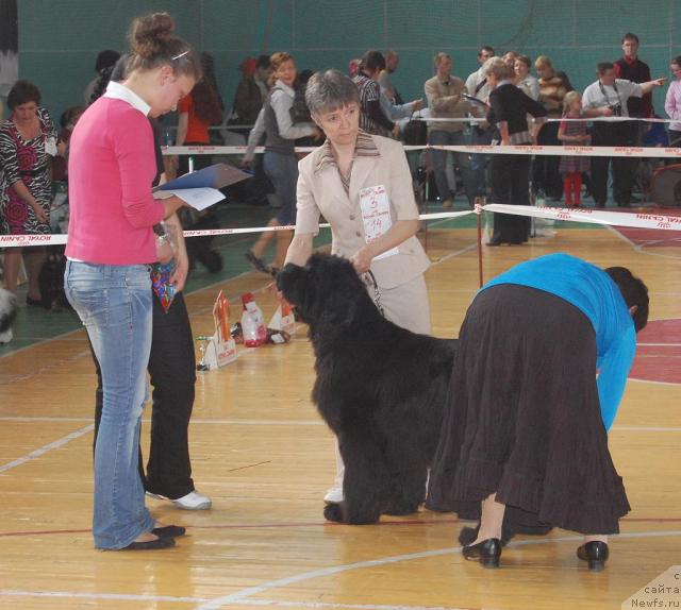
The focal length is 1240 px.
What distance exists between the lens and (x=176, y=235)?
4250mm

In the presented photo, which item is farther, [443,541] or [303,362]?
[303,362]

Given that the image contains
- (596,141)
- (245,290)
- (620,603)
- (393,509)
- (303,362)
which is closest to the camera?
(620,603)

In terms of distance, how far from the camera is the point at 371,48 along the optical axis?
63.1 ft

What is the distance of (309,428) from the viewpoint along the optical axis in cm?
585

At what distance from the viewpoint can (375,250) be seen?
4.41m

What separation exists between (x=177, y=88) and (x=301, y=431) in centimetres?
234

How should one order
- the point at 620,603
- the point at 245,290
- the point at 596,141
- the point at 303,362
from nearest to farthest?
the point at 620,603 < the point at 303,362 < the point at 245,290 < the point at 596,141

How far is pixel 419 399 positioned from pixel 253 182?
1153cm

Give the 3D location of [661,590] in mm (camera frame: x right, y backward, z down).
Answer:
(959, -3693, 854)

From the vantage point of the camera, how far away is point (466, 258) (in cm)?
1188

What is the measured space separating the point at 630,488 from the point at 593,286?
1.33 metres

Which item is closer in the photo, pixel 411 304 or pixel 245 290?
pixel 411 304

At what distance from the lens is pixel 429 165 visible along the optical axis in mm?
15844

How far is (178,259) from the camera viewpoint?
4.23 m

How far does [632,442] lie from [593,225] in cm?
949

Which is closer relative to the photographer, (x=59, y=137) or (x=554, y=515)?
(x=554, y=515)

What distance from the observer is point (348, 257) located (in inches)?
180

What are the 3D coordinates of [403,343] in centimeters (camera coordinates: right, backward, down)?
(22, -428, 13)

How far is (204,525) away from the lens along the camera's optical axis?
176 inches

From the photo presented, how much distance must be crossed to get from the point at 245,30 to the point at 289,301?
15586 millimetres

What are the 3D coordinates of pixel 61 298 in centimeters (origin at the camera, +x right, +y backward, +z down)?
(-218, -964, -5)

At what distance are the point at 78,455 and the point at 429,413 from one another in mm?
1939
